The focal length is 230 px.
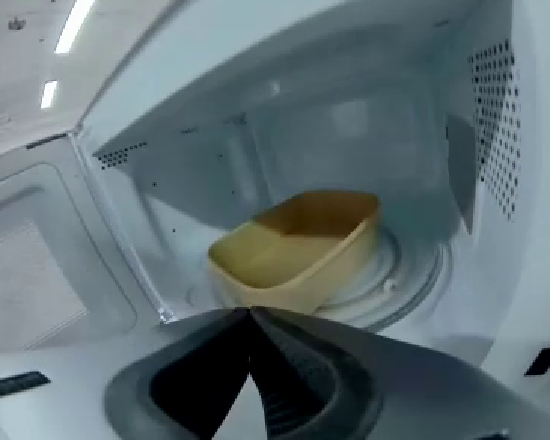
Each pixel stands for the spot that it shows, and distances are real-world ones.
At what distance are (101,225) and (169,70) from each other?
0.192m

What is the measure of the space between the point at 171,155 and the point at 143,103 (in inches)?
6.60

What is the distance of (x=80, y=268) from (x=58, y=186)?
8.8 cm

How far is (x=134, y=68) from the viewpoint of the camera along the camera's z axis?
91 millimetres

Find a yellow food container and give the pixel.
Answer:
[299,247]

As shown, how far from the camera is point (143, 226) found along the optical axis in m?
0.239

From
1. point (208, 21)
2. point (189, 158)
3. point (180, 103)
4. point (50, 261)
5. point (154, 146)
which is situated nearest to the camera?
point (208, 21)

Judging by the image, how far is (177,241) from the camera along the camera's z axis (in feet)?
0.919

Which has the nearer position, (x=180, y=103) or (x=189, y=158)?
(x=180, y=103)

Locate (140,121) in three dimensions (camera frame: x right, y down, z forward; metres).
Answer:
(-0.088, -0.064, 0.126)

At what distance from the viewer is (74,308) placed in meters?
0.187

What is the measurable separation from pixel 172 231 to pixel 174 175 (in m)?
0.071

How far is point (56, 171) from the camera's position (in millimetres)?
156

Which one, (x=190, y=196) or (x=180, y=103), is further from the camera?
(x=190, y=196)

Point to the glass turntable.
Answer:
[407, 281]

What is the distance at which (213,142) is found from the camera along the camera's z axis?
12.80 inches

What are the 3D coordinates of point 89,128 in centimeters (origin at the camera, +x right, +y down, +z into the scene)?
(-16.3, -7.8, 15.4)

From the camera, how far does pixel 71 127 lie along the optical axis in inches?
6.26

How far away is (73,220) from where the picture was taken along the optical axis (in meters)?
0.177
